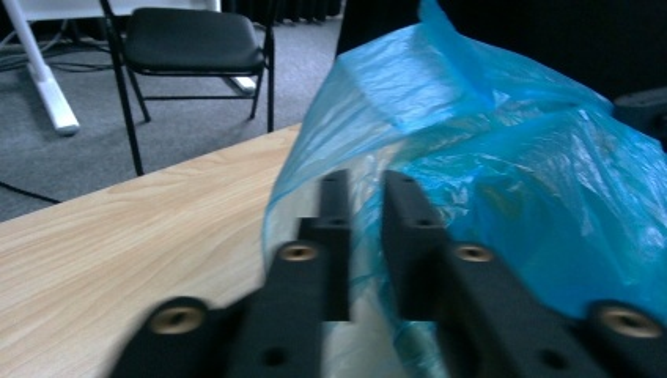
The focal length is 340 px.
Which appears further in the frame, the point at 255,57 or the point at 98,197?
the point at 255,57

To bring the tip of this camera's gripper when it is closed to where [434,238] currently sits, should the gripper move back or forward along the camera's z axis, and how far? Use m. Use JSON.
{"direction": "back", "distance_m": 0.036}

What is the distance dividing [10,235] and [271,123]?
90.5 centimetres

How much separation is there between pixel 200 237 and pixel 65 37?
1836 millimetres

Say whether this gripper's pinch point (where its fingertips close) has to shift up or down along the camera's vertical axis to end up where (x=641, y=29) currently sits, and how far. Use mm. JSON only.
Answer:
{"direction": "up", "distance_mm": 451}

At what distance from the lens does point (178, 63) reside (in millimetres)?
905

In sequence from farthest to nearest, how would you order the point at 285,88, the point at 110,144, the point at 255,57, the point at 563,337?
the point at 285,88 → the point at 110,144 → the point at 255,57 → the point at 563,337

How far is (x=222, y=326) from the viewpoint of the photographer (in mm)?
61

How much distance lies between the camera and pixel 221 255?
0.324m

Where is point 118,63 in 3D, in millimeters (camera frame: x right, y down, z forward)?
(-573, -335, 905)

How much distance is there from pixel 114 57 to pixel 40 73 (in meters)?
0.755

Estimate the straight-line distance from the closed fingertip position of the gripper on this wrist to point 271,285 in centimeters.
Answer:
5.6

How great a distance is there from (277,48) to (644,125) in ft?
6.979

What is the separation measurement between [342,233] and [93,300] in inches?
11.36

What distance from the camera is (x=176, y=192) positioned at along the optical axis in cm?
36.8

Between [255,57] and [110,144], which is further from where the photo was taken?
[110,144]

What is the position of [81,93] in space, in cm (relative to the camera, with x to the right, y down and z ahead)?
(-105.8, -40.1, 141.9)

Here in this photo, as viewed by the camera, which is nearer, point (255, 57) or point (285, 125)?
point (255, 57)

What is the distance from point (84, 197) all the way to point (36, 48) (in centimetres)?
142.6

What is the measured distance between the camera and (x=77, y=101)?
138.3 cm

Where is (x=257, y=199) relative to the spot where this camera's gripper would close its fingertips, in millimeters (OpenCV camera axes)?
(-95, 3, 269)

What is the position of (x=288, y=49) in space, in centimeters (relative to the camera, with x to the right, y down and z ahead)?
(-27.6, -86.1, 209.8)

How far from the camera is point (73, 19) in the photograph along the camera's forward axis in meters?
1.549

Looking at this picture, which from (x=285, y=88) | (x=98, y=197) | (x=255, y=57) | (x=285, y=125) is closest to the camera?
(x=98, y=197)

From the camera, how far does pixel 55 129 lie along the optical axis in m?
1.213

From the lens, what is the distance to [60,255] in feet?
0.968

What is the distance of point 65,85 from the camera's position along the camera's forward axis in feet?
4.711
